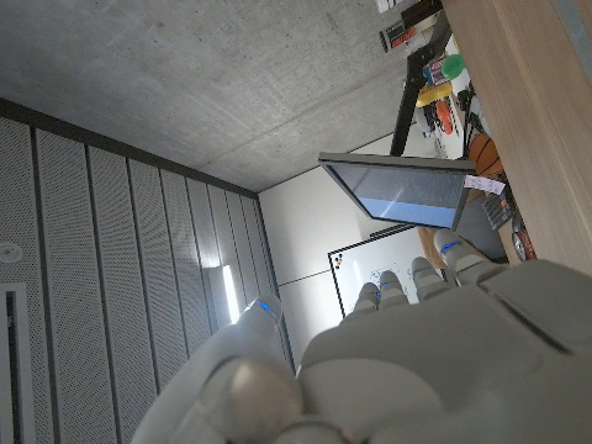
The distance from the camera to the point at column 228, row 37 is 120 centimeters.
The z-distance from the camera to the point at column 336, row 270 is 207 centimeters.
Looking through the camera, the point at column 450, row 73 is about 89 centimeters away.
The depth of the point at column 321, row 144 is 220 centimeters.
